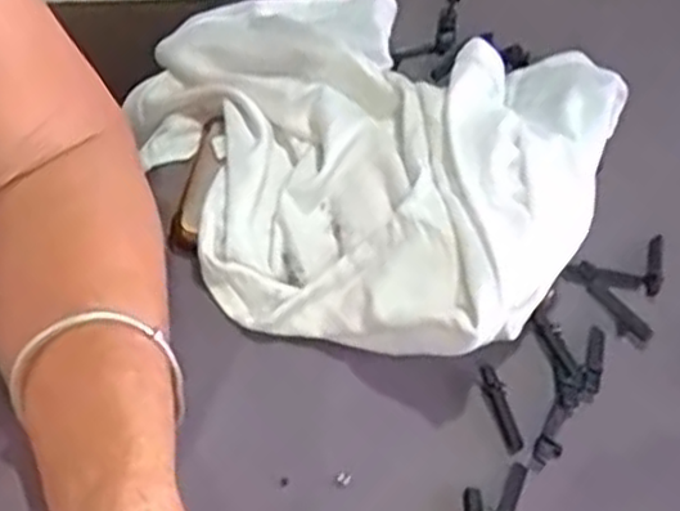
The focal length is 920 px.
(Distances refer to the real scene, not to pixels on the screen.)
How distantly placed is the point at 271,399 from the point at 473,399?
0.081 meters

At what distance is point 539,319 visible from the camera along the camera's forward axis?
1.276 ft

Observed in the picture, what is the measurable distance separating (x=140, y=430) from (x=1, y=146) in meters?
0.122

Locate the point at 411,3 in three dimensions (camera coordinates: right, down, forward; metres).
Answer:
(0.041, -0.143, 0.525)

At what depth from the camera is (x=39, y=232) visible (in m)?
0.336

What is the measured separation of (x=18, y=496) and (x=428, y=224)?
18.1cm

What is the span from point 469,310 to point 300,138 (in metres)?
0.122

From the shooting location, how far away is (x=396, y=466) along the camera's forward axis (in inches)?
13.52

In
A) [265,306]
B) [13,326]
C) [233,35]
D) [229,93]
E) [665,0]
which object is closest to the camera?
[13,326]

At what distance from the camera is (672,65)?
58.5 cm

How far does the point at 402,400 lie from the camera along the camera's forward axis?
1.190 ft

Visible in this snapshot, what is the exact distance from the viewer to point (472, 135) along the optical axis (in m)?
0.382

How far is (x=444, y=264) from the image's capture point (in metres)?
0.352

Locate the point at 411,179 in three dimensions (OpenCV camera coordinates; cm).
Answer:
(2.9, -3.1, 37.8)

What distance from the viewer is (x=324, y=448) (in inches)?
13.55

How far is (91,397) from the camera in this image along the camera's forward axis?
0.949ft

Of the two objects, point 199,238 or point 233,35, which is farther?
point 233,35

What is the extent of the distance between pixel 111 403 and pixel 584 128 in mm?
236

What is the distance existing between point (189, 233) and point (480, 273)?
0.125 m

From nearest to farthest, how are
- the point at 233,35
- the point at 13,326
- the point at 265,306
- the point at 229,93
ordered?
the point at 13,326
the point at 265,306
the point at 229,93
the point at 233,35

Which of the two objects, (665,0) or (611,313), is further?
(665,0)

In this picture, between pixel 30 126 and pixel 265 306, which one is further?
pixel 265 306

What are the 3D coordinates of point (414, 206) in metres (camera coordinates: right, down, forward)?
(0.030, -0.019, 0.366)
